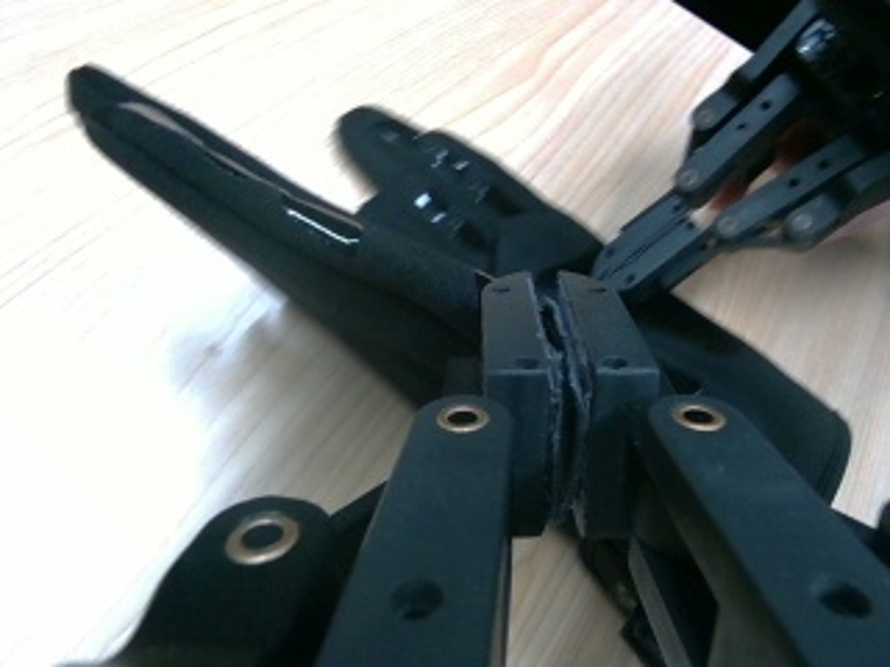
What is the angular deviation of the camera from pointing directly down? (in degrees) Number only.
33
